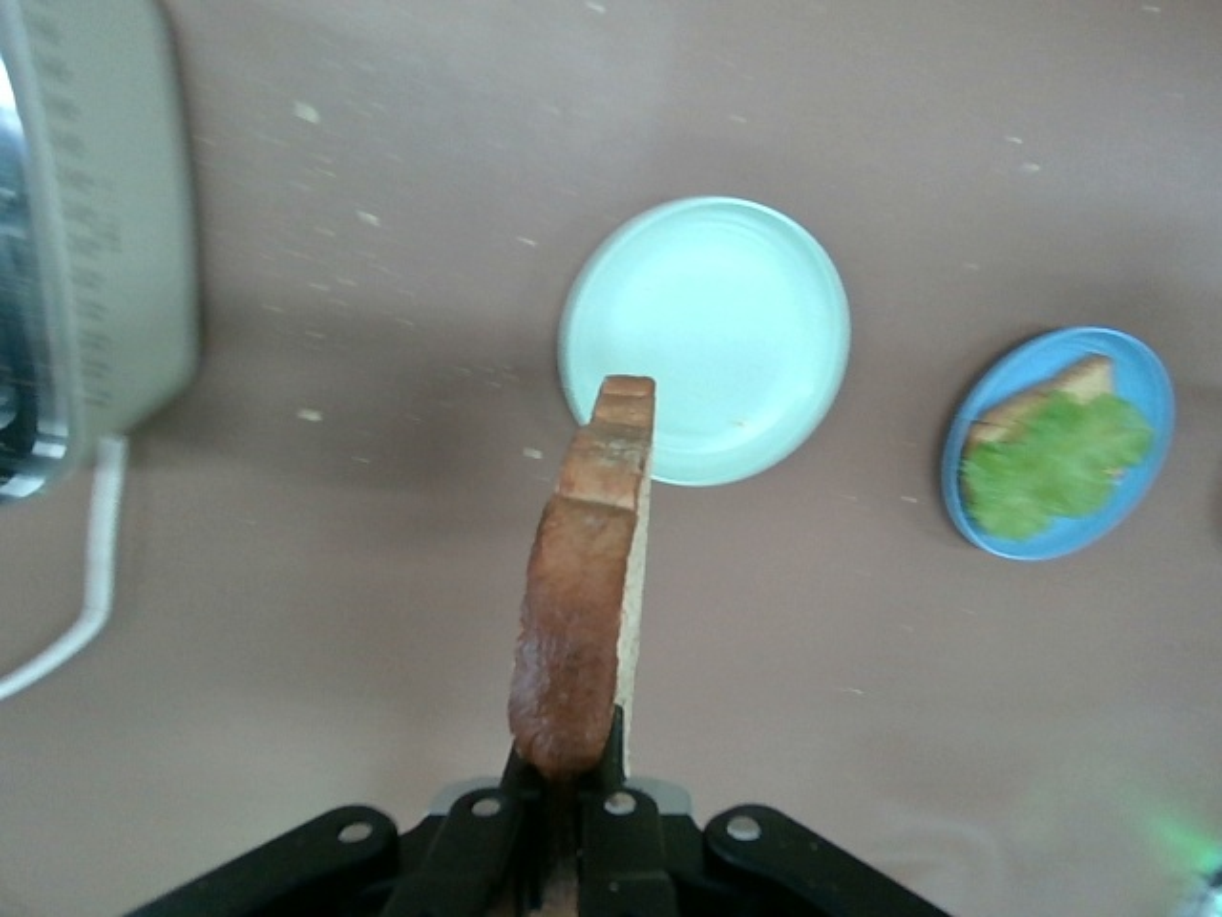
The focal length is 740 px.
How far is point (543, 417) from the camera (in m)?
0.525
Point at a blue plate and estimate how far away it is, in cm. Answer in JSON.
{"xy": [1142, 383], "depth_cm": 59.3}
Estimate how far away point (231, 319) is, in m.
0.463
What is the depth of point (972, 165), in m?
0.517
